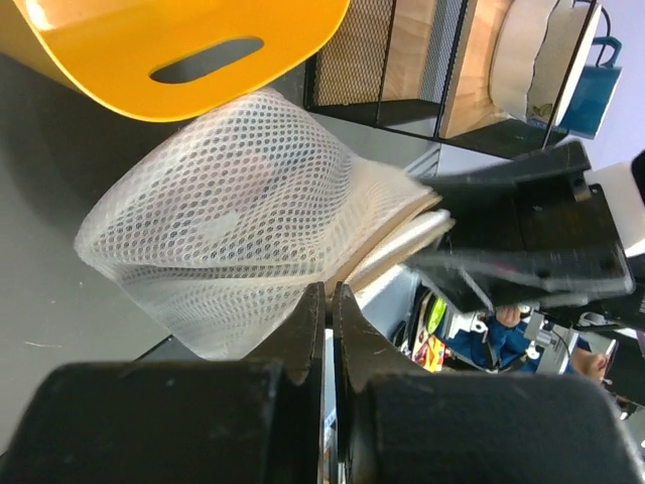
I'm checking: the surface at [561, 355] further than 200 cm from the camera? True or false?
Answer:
False
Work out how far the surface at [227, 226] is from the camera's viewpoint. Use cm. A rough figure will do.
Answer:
It's about 19 cm away.
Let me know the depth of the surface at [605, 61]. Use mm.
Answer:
That's 504 mm.
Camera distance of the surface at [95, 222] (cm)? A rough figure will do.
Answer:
20 cm from the camera.
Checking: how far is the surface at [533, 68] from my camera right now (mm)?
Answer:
The depth is 375 mm.
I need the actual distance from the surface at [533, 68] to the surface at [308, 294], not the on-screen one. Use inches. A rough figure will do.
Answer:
Approximately 15 in.
